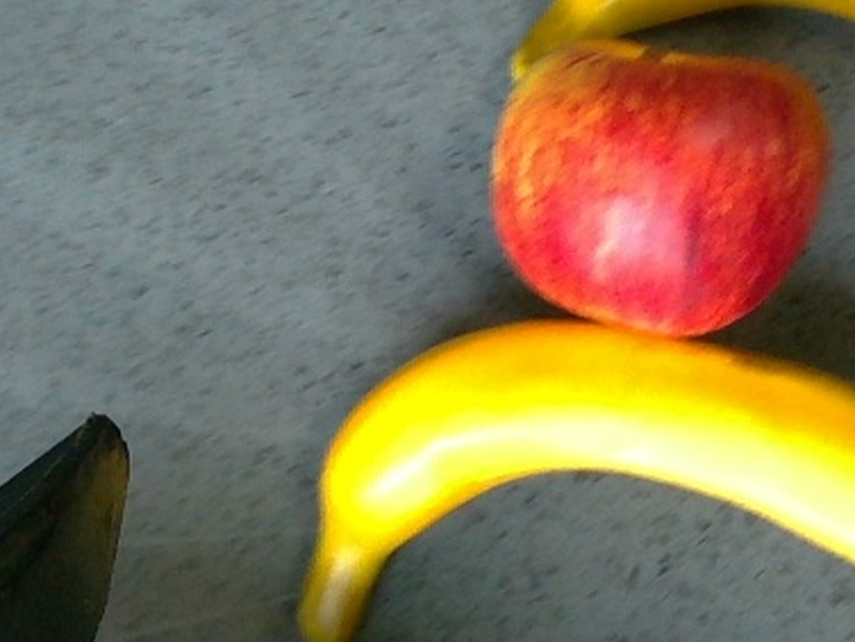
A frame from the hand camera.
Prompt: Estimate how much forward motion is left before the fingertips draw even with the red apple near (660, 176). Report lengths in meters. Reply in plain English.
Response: Moving straight along its axis, the tool tip reaches the level of the red apple near (660, 176) after 0.089 meters.

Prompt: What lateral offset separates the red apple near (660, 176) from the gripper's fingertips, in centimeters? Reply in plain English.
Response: Lining my fingers up with the red apple near (660, 176) takes a sideways move of 4.3 centimeters to the right.

